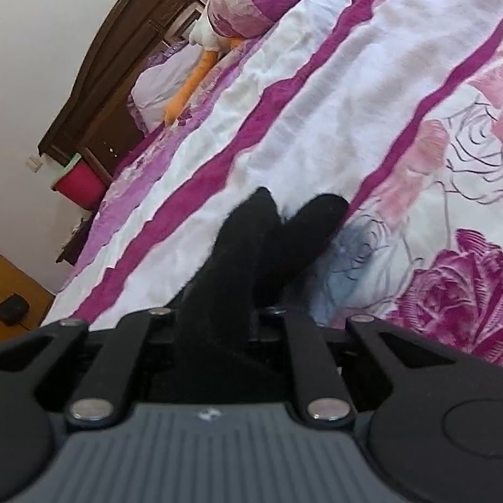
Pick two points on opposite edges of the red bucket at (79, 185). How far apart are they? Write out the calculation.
Real span ≈ 20.1 cm
Edge pixels: (71, 200), (97, 174)
Span in pixels = √((97 - 71)² + (200 - 174)²) = 37 px
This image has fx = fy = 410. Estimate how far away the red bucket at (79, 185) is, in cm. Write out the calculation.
Depth = focal length × real span / span in pixels = 410 × 20.1 / 37 = 222.7 cm
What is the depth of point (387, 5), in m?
0.33
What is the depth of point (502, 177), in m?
0.14
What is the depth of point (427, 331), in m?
0.13
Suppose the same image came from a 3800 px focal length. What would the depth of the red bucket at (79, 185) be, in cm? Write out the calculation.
Depth = focal length × real span / span in pixels = 3800 × 20.1 / 37 = 2064.3 cm
